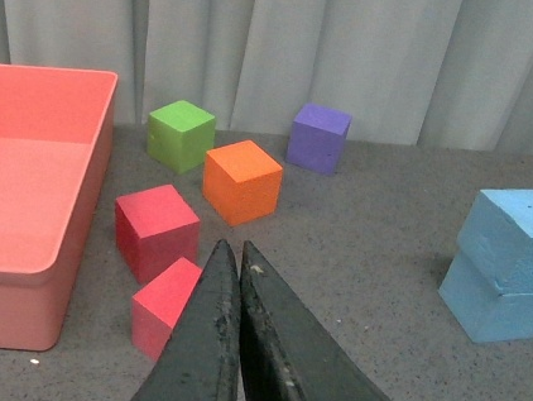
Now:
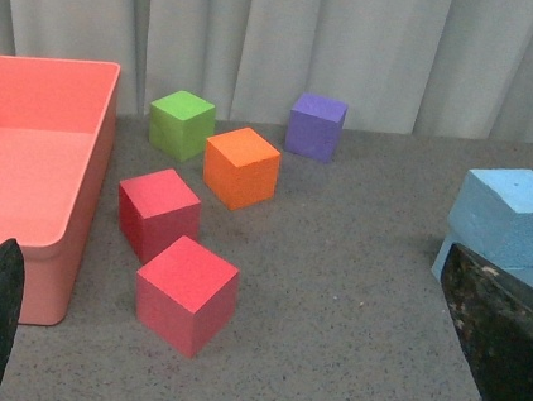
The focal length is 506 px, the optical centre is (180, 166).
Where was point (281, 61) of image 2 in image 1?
[283, 70]
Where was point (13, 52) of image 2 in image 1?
[8, 59]
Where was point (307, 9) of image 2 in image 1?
[311, 18]
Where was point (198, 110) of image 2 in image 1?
[198, 122]
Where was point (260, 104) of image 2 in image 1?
[262, 114]
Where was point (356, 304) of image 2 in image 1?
[361, 328]
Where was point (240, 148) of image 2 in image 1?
[241, 163]
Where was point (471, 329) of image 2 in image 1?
on the gripper
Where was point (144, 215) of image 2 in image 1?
[141, 235]
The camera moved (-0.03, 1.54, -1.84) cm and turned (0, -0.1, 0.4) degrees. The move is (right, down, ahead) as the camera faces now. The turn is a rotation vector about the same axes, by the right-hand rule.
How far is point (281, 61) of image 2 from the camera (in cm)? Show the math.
Match in image 1: (283, 70)
Lens distortion: small
Without the rotation = (283, 70) rotated by (0, 0.1, -0.4) degrees = (283, 69)
Parallax in y = 69 - 61 = 8 px, too small to triangulate
Estimated depth ≈ 66.9 cm
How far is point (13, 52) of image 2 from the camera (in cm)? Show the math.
Match in image 1: (8, 59)
Lens distortion: small
Without the rotation = (8, 59) rotated by (0, 0.1, -0.4) degrees = (8, 60)
Parallax in y = 60 - 52 = 8 px, too small to triangulate
Estimated depth ≈ 72.8 cm
